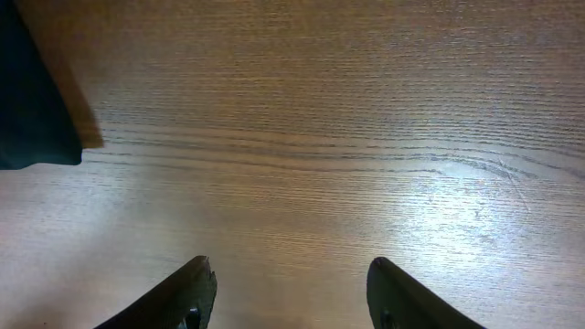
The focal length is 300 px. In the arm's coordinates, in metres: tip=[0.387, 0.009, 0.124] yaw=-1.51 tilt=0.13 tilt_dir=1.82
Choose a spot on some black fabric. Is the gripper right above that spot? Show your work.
Black fabric: pixel (39, 138)
Spot straight below the gripper: (314, 131)
Gap right in the image ≈ -0.219 m
Gap up in the image ≈ -0.013 m
Image right, in the arm's axes = (cos(yaw), sin(yaw)) = (cos(-1.51), sin(-1.51)) = (0.061, -0.998)
Image up, in the arm's axes = (-sin(yaw), cos(yaw)) = (0.998, 0.061)
Move = gap right · image right + gap up · image up = -0.219 · (0.061, -0.998) + (-0.013) · (0.998, 0.061) = (-0.026, 0.218) m
Goal = tip + move = (0.387, 0.009) + (-0.026, 0.218) = (0.361, 0.227) m
Length of the move = √((-0.026)² + 0.218²) = 0.220 m
Lined up (within 0.02 m)? 0.220 ≥ 0.02, so no
